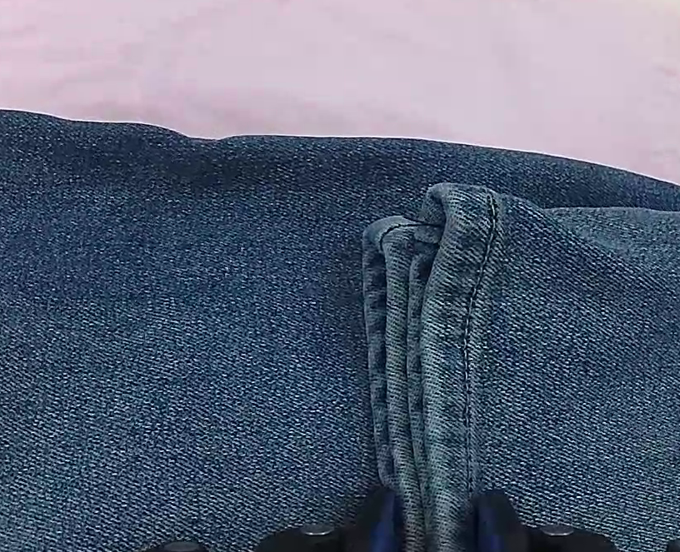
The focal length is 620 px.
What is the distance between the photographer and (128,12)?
9.86 inches

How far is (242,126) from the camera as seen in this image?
0.226 m

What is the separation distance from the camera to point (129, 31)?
0.245 meters

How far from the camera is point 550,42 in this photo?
28.9 cm

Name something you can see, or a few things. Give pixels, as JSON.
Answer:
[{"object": "leg hems", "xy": [438, 336]}]

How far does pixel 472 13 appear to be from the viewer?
11.39 inches
